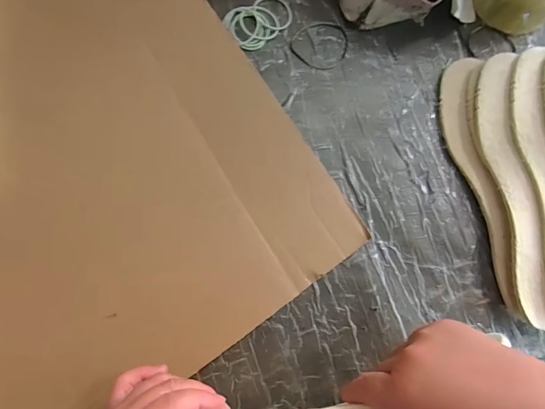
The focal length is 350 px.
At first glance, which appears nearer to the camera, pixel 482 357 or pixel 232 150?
pixel 482 357

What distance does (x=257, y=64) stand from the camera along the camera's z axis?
37.4 centimetres

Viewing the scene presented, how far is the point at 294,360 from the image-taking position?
334mm

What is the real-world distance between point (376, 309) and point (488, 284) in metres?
0.121

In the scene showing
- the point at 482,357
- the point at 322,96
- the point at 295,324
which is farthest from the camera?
the point at 322,96

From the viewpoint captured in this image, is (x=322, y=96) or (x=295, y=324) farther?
(x=322, y=96)

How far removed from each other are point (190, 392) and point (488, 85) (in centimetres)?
39.8

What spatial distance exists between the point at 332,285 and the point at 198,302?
0.442ft

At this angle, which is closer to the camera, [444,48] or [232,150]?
[232,150]

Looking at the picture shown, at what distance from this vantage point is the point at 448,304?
35.1 cm

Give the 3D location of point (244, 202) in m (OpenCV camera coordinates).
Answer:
(-0.028, -0.002, 0.349)

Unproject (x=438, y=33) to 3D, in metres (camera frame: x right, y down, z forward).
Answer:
(0.186, -0.192, 0.391)

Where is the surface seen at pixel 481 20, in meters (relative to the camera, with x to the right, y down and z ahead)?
(0.238, -0.210, 0.397)

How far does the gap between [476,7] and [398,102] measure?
148 mm

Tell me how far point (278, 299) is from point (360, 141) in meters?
0.185

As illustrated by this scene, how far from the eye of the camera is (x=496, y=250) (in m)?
0.355

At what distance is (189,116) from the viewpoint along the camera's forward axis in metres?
0.353

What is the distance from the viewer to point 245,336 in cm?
33.2

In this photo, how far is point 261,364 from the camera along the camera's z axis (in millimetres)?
332

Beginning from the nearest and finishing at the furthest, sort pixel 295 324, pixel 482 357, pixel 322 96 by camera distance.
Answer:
pixel 482 357 < pixel 295 324 < pixel 322 96

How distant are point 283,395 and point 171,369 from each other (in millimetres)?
109

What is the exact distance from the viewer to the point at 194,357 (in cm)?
33.1

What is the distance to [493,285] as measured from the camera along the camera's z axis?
358 mm
